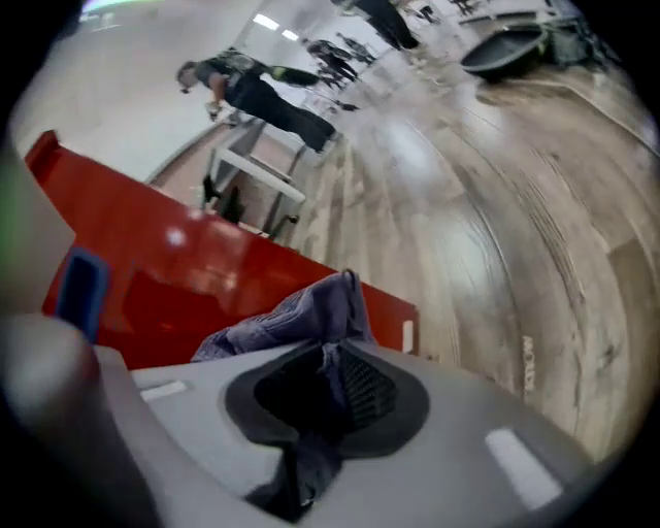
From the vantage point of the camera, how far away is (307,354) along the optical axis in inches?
3.55

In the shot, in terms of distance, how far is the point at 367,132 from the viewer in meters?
0.79

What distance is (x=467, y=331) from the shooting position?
0.20 metres

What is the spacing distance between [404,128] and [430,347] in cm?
82.3

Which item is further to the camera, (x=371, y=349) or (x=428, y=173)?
(x=428, y=173)

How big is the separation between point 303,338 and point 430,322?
10.66 inches

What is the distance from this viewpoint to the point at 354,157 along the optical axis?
781mm

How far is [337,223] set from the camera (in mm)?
644

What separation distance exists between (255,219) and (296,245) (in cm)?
107.4

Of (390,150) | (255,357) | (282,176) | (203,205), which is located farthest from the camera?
(282,176)

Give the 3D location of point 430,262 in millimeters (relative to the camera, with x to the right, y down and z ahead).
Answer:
(213, -2, 299)

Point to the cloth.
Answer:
(300, 316)

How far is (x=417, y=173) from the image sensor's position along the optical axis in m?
0.40

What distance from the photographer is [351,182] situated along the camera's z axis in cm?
69.3

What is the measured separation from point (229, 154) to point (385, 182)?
3.263ft

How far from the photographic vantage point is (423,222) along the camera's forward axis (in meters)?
0.34

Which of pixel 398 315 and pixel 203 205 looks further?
pixel 203 205

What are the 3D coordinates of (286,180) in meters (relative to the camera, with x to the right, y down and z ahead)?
(-0.674, -1.245, 2.135)
